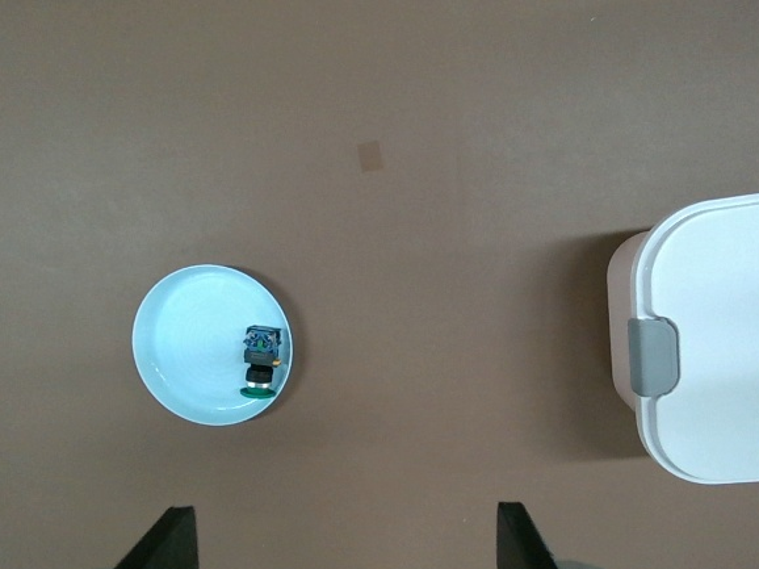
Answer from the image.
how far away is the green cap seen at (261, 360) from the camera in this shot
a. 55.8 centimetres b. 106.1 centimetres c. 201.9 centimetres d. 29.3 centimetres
a
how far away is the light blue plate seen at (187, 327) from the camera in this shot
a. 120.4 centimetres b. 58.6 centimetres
b
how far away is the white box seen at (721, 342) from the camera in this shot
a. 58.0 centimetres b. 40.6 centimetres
b
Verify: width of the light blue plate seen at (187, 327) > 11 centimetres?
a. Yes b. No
a
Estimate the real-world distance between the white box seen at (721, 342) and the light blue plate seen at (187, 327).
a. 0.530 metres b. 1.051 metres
a
